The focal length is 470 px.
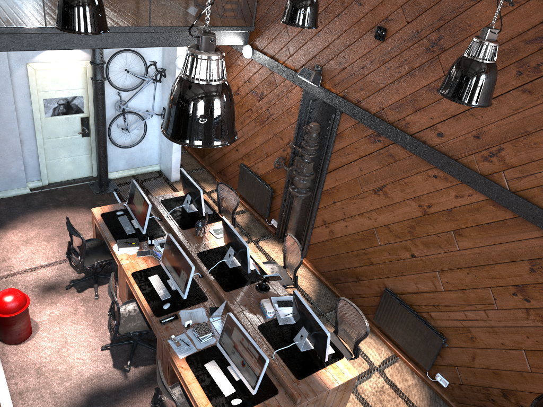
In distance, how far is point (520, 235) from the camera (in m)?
4.77

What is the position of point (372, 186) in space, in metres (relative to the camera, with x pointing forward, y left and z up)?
(6.28, -1.35, 0.23)

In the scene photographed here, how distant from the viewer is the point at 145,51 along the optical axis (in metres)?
8.23

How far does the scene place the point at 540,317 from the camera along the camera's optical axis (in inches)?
188

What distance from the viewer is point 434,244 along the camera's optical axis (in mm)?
5667

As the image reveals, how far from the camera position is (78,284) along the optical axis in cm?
669

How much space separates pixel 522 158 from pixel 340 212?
2783 mm

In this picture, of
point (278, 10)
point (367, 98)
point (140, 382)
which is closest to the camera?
point (140, 382)

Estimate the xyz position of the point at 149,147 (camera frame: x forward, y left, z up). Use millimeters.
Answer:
(9291, 2415, 1116)

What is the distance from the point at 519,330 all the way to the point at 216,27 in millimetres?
5804

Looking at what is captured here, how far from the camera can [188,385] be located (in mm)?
4793

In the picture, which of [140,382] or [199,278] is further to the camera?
[199,278]

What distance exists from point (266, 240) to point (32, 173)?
4.34 m

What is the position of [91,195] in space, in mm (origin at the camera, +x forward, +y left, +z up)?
(8542, 3270, 149)

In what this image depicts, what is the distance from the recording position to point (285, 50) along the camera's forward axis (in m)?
7.14

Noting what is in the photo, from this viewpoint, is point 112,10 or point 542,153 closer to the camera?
point 542,153

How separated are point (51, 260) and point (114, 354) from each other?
2.06 m

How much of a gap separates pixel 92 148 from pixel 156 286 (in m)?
4.03

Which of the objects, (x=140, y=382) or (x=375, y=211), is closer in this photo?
(x=140, y=382)

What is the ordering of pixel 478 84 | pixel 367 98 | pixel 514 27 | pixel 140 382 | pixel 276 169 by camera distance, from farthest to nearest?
pixel 276 169 → pixel 367 98 → pixel 140 382 → pixel 514 27 → pixel 478 84

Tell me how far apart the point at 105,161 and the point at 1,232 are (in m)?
2.06

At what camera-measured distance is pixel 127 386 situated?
5.47 m

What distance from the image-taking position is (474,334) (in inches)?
215
